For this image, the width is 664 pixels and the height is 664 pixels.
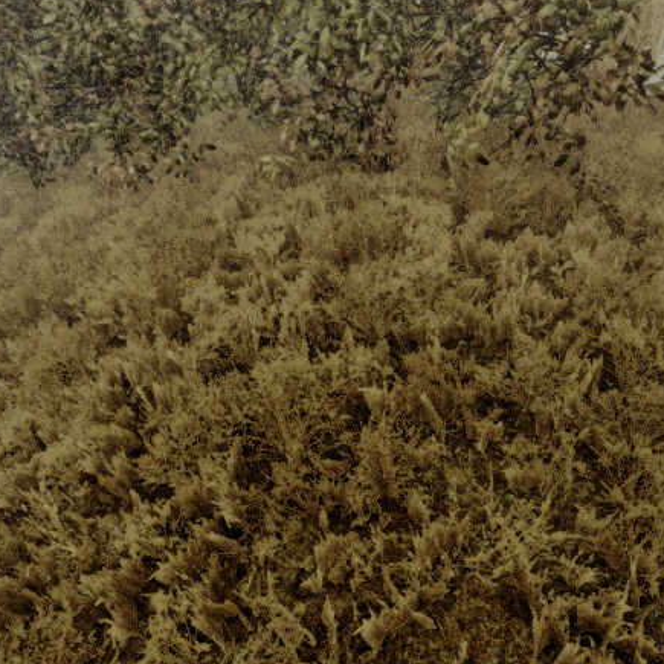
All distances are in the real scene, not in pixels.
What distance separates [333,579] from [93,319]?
11.5ft

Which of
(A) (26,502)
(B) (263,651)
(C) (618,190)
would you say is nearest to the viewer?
(B) (263,651)

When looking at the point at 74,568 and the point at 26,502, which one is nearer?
the point at 74,568

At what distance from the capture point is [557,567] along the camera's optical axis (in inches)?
105

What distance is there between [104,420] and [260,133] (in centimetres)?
449

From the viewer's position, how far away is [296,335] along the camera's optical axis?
401 centimetres

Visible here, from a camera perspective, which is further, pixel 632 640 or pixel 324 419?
pixel 324 419

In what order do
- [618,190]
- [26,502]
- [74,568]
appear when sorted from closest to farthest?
[74,568]
[26,502]
[618,190]

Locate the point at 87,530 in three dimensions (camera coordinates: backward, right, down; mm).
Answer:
(-3378, -1720, 1391)

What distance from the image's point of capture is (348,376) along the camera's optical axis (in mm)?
3706

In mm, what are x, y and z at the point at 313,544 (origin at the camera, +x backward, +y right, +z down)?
(-3004, -118, 1293)

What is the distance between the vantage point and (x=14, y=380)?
4.53 metres

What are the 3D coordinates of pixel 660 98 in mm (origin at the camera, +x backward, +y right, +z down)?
(-4533, 2962, -2121)

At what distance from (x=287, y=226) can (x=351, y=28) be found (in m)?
2.05

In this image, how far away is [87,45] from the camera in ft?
14.4

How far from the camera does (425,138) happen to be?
5759mm

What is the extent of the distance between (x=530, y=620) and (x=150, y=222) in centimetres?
533

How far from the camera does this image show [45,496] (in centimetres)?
356

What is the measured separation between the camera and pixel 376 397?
11.1ft

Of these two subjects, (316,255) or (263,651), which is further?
(316,255)

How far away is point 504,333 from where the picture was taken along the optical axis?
12.7 ft

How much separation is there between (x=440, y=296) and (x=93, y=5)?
451 centimetres

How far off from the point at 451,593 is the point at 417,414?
1.13m
